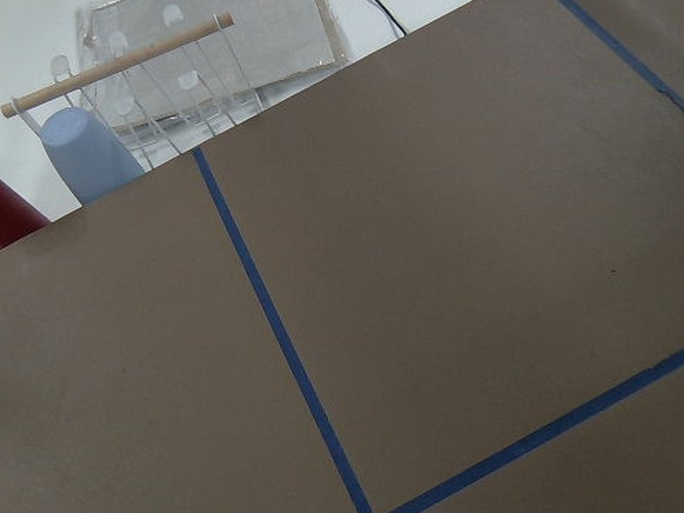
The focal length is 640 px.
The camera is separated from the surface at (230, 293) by 57.1 centimeters.
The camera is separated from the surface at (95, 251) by 61.9 centimeters.
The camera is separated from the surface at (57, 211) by 79.1 centimeters.
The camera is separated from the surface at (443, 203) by 57.1 centimeters.
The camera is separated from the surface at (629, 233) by 52.6 centimeters.
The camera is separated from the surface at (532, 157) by 57.3 centimeters.
